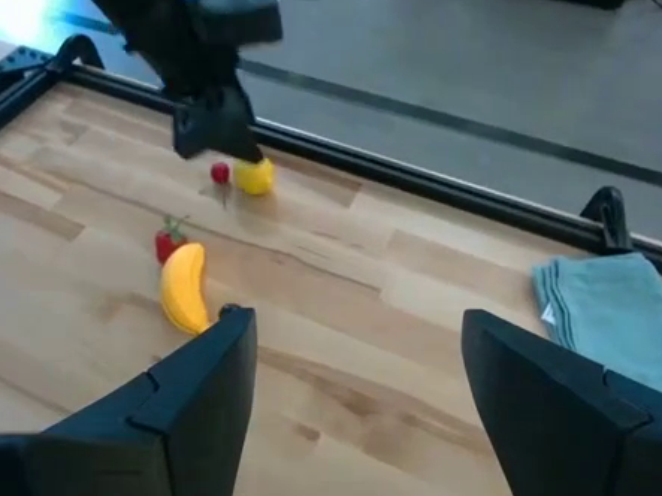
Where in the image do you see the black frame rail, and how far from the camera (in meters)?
(350, 157), 0.553 meters

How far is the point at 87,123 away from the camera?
24.09 inches

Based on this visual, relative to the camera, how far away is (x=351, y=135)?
1.867 m

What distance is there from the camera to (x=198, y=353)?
8.1 cm

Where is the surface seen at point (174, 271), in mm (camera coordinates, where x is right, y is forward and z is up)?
(-145, 448, -21)

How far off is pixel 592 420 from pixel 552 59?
245.7 cm

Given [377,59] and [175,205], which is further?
[377,59]

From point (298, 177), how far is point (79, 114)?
30.8cm

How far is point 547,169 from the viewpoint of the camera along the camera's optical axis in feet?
5.816

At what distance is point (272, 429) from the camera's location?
1.301 ft

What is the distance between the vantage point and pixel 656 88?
2.043 meters

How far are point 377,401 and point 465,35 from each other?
2.246m

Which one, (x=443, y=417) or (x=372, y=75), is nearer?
(x=443, y=417)

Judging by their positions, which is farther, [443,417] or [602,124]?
[602,124]

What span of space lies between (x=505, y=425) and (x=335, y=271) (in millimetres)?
396

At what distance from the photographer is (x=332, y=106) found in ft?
6.448

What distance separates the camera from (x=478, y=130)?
1.888 meters

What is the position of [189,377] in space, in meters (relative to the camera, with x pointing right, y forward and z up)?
(-0.021, 0.072, -0.019)
